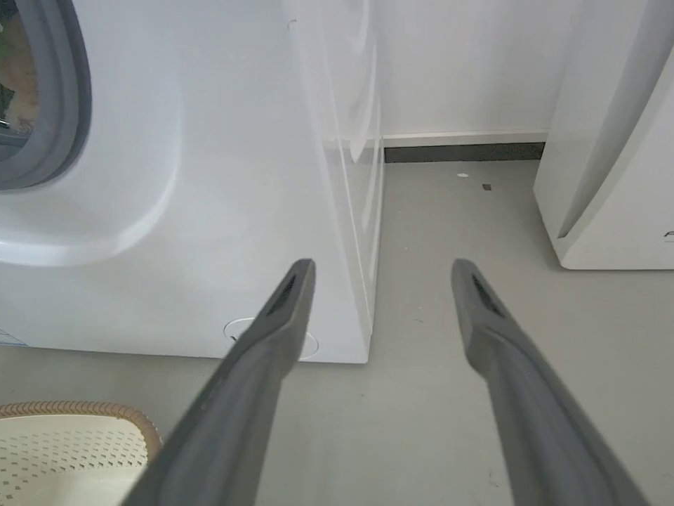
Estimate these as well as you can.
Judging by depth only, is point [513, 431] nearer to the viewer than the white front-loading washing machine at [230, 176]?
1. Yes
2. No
1
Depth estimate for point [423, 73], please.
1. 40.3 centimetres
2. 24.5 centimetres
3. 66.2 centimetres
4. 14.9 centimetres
3
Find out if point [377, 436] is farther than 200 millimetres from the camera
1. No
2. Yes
2
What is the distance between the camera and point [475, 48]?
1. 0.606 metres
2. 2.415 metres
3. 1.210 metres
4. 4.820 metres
1
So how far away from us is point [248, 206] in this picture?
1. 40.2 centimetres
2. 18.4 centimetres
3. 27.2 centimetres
3
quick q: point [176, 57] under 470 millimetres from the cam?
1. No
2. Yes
2
